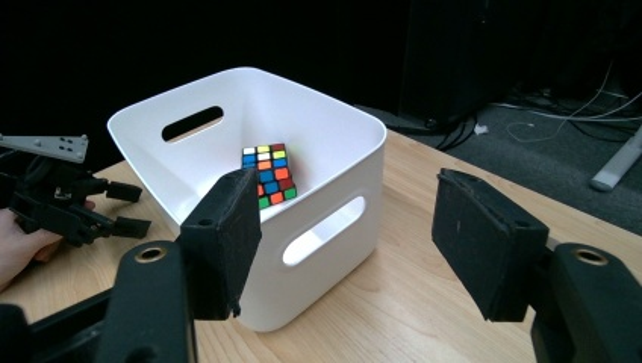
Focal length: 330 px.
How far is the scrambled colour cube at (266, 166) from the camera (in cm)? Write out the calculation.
True size ≈ 7.5 cm
Edges: (260, 145), (278, 201)
Size in the image = √((278 - 260)² + (201 - 145)²) = 59 px
Depth = focal length · true size / size in the image = 330 · 7.5 / 59 = 41.9 cm
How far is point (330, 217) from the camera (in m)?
0.399
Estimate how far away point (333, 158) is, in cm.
36.8
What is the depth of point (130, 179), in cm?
51.8
